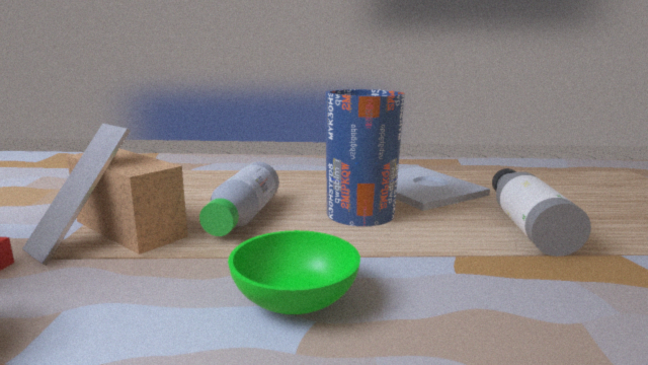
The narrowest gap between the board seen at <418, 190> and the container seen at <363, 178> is 2.7 centimeters.
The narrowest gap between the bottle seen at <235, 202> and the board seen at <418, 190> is 11.7 centimeters.
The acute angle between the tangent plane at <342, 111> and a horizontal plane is 89°.
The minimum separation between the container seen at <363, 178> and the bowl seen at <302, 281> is 8.9 centimeters.
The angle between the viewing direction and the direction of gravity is 73°.
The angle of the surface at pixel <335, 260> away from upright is 30°.
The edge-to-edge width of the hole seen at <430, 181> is 4.2 centimeters.
